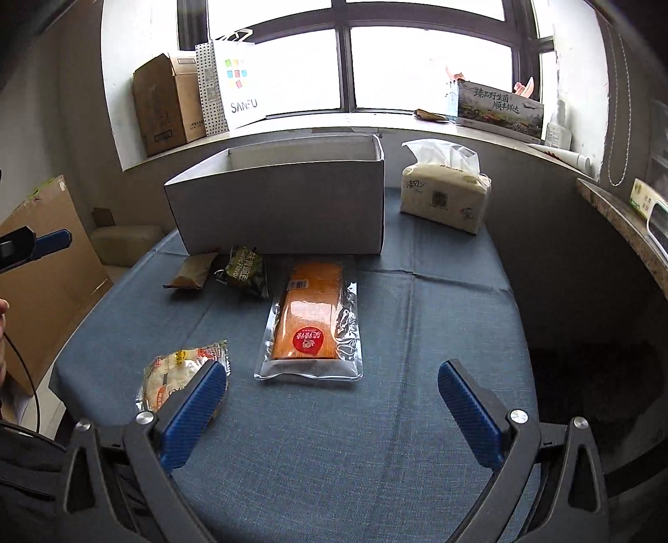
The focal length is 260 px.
(1) What distance is the white box at <284, 200> from the camera at, in inches? Digits only.
Solution: 11.1
(2) Straight-line distance, the round pastry packet at <180, 372> to the white box at <284, 200>, in inches? Digits only.
Solution: 8.4
(3) I need to know: is the round pastry packet at <180, 372> over 4 in from the camera?
Solution: yes
